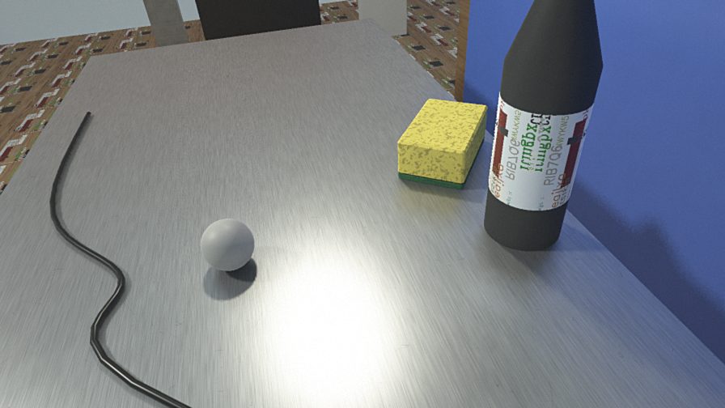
The ball seen at <227, 244> is less than 50 cm from camera, true? True or false?
=> true
Camera distance of the spot at <240, 250> in cm?
=> 34.1 cm
Give the range difference of the sponge seen at <443, 143> relative to the spot at <494, 194>. Report lengths in cm.
=> 6.5 cm
Please tell me the depth of the spot at <122, 318> as seen from the camera. Report lengths in cm.
=> 32.9 cm
Range to the spot at <670, 393> in cm?
=> 26.1 cm
Looking at this photo, what's the depth of the spot at <390, 107> in cm?
=> 57.4 cm
how far away is the spot at <427, 355> from the camera in this shot
Report lengths in cm.
=> 29.0 cm
How far off is the spot at <587, 175> from whoever took this picture in cm?
=> 68.4 cm
